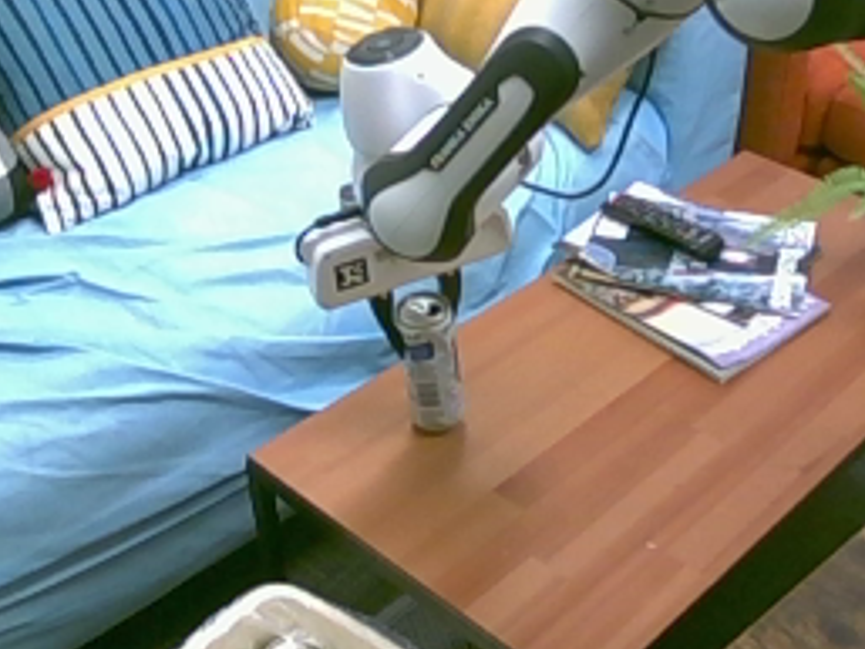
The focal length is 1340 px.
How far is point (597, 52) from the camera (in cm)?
93.0
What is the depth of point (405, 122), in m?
1.118
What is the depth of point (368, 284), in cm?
124.3
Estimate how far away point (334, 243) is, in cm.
119.9
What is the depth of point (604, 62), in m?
0.937
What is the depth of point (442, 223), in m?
1.035
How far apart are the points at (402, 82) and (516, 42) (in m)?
0.188
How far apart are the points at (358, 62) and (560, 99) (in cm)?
22.7
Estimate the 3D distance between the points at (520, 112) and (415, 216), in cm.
13.2
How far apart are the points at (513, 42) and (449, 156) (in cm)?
10.7
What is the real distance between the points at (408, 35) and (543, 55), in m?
0.217
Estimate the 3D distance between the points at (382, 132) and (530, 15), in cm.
23.0
